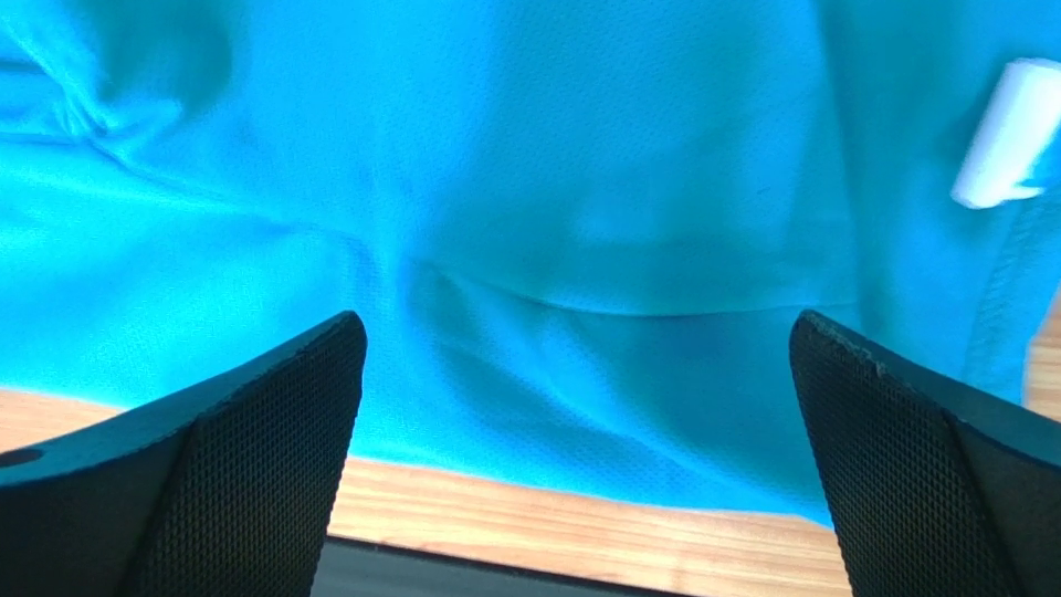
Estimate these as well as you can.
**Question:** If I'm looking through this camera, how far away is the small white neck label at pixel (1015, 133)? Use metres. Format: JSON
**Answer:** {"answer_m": 0.134}

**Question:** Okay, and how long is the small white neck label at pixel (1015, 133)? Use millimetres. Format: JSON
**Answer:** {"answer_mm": 30}

